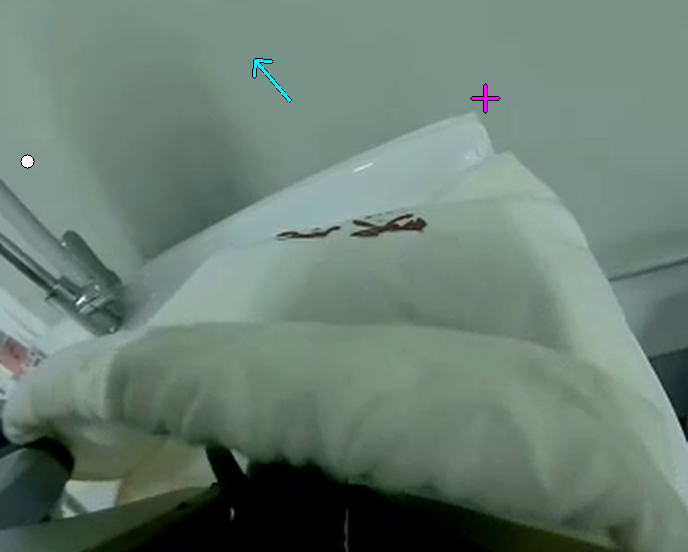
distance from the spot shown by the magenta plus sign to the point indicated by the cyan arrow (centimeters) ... 28.5
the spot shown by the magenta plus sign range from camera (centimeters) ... 37.0
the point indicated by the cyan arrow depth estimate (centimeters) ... 34.3
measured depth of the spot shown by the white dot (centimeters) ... 38.4
